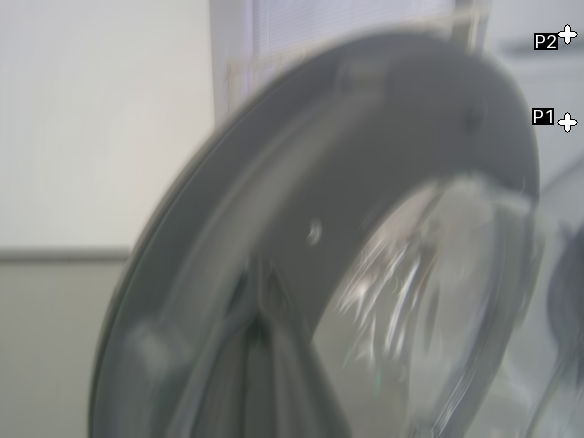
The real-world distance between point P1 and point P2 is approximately 9.0 cm.
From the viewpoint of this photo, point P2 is 31.2 cm away.
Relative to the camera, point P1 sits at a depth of 33.4 cm.
